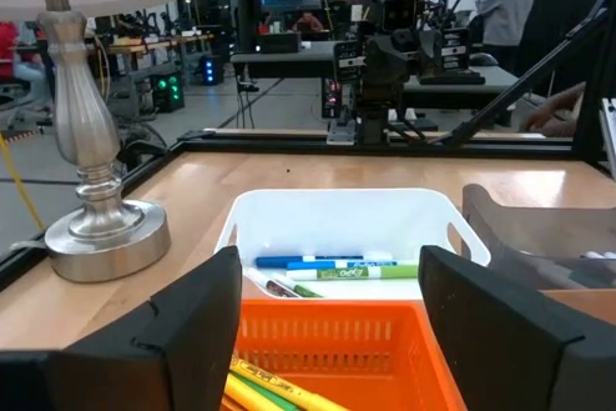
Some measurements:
Input: Does the end effector need a leftward or rightward shift to align with the yellow marker at column 268, row 380?
Output: I'd say left.
Input: what's the forward distance to the yellow marker at column 268, row 380 from the fingertips along the tool axis
I need it in centimeters.
Output: 10 centimetres more.
Input: Advance the TCP 10 centimetres along its approach direction: would it remain short of the white tray at column 288, row 221?
Output: Yes.
Input: Self-check: in my camera frame, up or down to aim at the yellow marker at column 268, row 380?
Output: It has to go down to point at the yellow marker at column 268, row 380.
